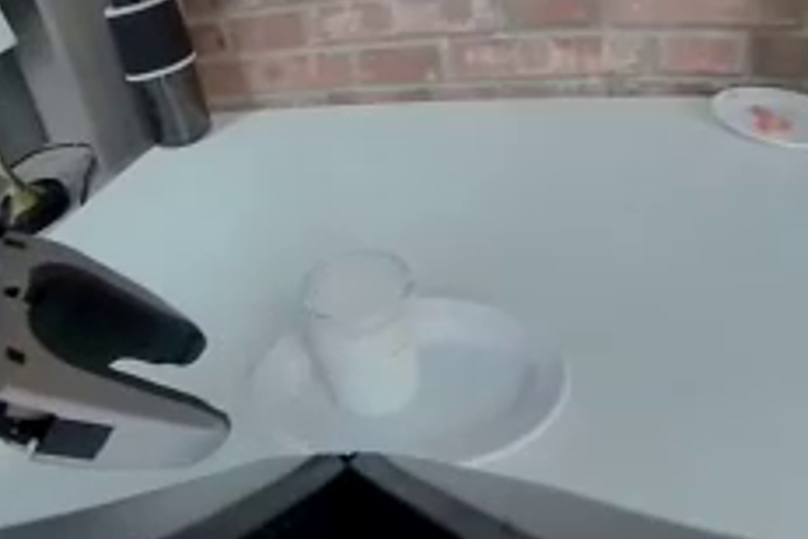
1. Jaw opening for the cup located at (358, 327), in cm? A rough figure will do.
Roughly 6 centimeters
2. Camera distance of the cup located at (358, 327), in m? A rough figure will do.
Roughly 0.25 meters
